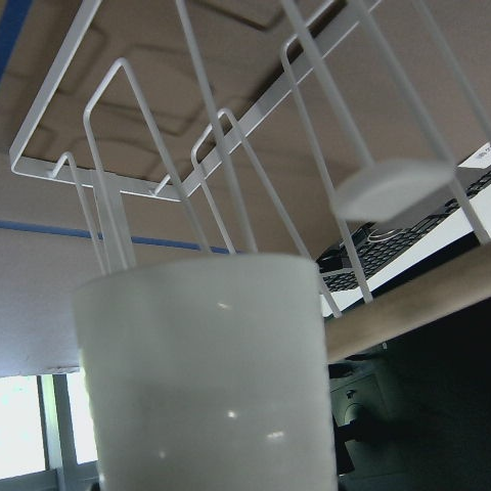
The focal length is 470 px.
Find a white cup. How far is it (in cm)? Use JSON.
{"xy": [203, 353], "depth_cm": 10.9}
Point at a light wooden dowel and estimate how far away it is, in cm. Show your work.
Position in the image: (466, 280)
Edge pixels: (407, 283), (426, 323)
Size in the image = √((426 - 407)² + (323 - 283)²) = 44 px
Physical size ≈ 1.3 cm
Distance = focal length × physical size / size in the image = 470 × 1.3 / 44 = 13.9 cm
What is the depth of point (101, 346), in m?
0.12
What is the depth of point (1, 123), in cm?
26.8
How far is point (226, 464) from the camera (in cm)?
10.7
